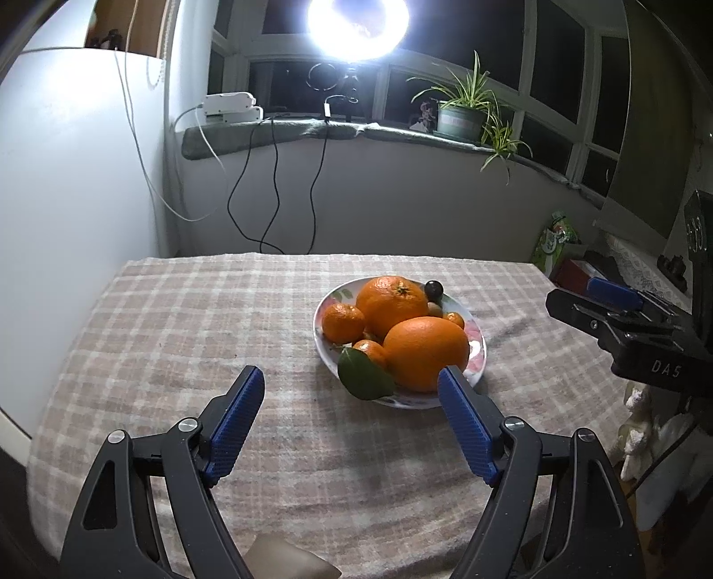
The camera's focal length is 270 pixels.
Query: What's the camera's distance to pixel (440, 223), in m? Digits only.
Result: 0.739
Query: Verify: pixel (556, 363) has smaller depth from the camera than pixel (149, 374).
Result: nope
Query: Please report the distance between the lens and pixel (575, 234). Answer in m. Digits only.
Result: 0.715
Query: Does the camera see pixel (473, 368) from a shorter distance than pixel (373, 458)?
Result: nope
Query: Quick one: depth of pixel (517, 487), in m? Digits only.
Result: 0.046
